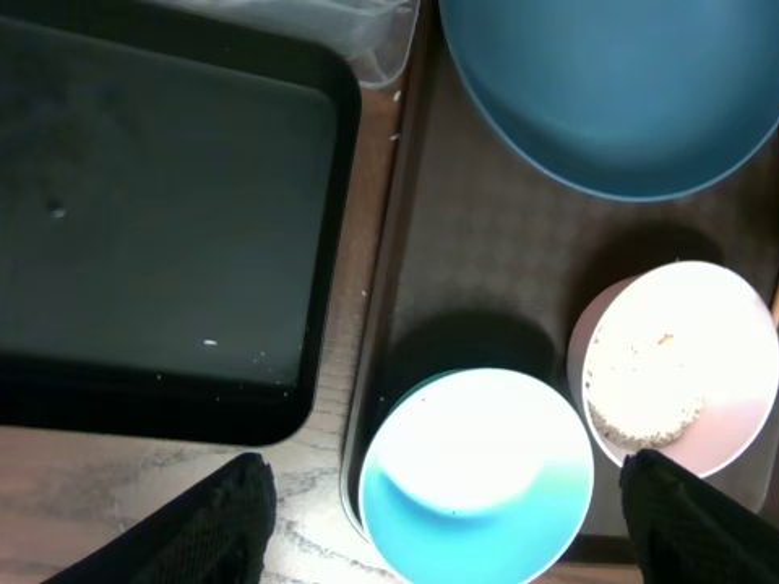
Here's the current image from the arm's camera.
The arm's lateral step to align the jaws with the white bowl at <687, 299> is 14 centimetres right.
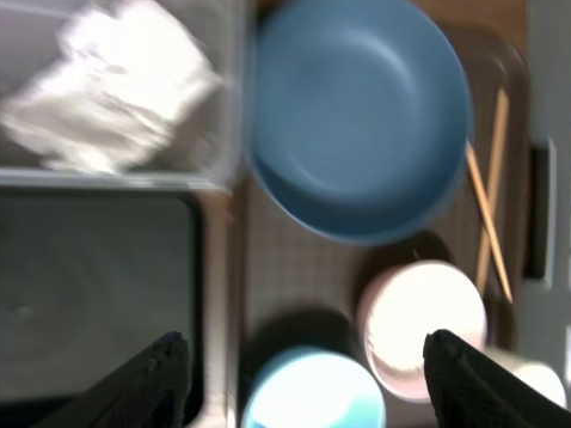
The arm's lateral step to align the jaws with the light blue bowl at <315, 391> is 1 centimetre right.
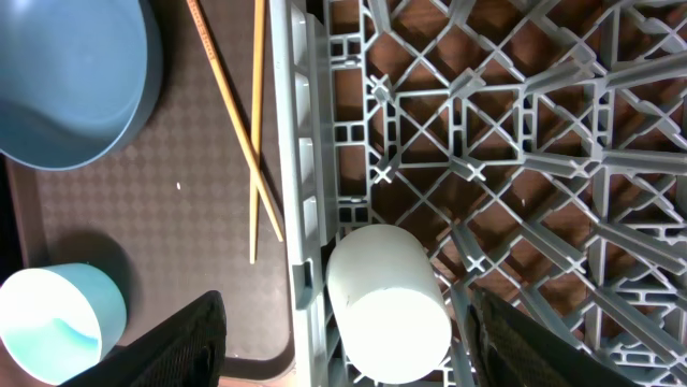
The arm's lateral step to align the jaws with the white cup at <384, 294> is 2 centimetres right.
